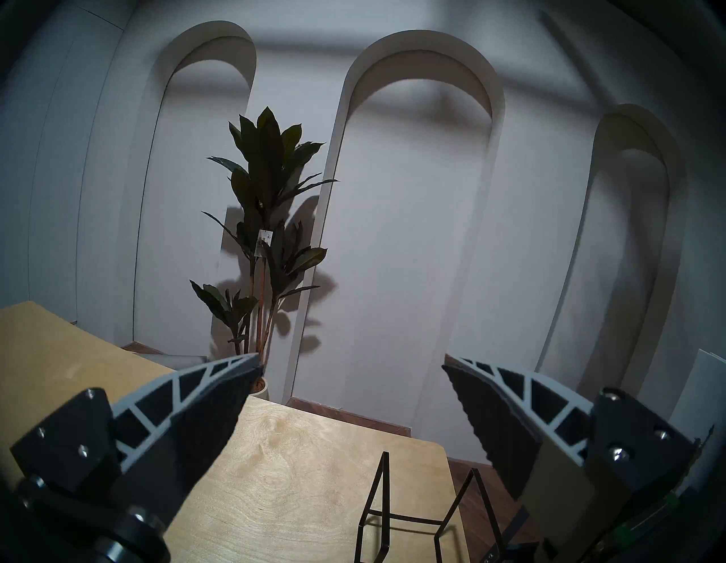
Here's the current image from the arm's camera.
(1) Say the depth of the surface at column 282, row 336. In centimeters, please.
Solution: 150 cm.
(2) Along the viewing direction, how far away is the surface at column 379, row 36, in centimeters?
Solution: 122 cm.
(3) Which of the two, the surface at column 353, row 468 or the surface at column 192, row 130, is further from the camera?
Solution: The surface at column 192, row 130.
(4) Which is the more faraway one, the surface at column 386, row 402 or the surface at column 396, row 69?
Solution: The surface at column 386, row 402.
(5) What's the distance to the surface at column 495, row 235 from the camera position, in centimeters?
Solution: 129 cm.
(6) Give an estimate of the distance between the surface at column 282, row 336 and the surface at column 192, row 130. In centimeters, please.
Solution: 142 cm.
